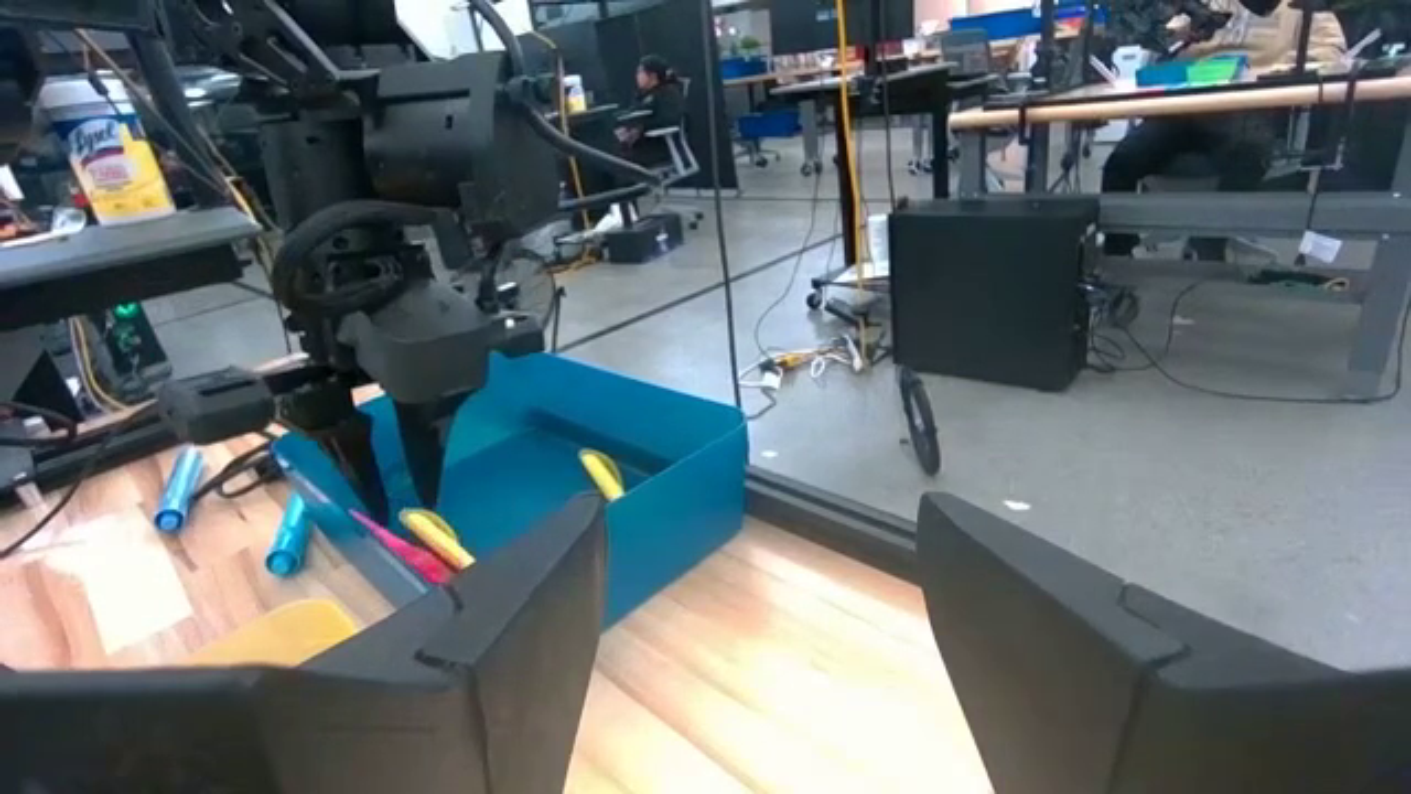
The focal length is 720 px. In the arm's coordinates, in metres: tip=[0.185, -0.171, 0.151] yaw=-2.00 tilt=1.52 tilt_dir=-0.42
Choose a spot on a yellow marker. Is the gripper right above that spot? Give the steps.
Yellow marker: pixel (424, 521)
Going straight down, the gripper lands: below the image
Gap right in the image ≈ -0.194 m
Gap up in the image ≈ 0.268 m
Image right, in the arm's axes = (cos(yaw), sin(yaw)) = (cos(-2.00), sin(-2.00)) = (-0.416, -0.909)
Image up, in the arm's axes = (-sin(yaw), cos(yaw)) = (0.909, -0.416)
Move = gap right × image right + gap up × image up = -0.194 × (-0.416, -0.909) + 0.268 × (0.909, -0.416) = (0.324, 0.065) m
Target = tip + move = (0.185, -0.171) + (0.324, 0.065) = (0.509, -0.106) m
Distance to move = √(0.324² + 0.065²) = 0.330 m
Lined up (within 0.02 m)? 0.330 ≥ 0.02, so no
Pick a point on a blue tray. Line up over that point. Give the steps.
Blue tray: pixel (556, 406)
Going straight down, the gripper lands: below the image
Gap right in the image ≈ -0.137 m
Gap up in the image ≈ 0.400 m
Image right, in the arm's axes = (cos(yaw), sin(yaw)) = (cos(-2.00), sin(-2.00)) = (-0.416, -0.909)
Image up, in the arm's axes = (-sin(yaw), cos(yaw)) = (0.909, -0.416)
Move = gap right × image right + gap up × image up = -0.137 × (-0.416, -0.909) + 0.400 × (0.909, -0.416) = (0.421, -0.042) m
Target = tip + move = (0.185, -0.171) + (0.421, -0.042) = (0.606, -0.213) m
Distance to move = √(0.421² + (-0.042)²) = 0.423 m
Lined up before the move (within 0.02 m)? 0.423 ≥ 0.02, so no
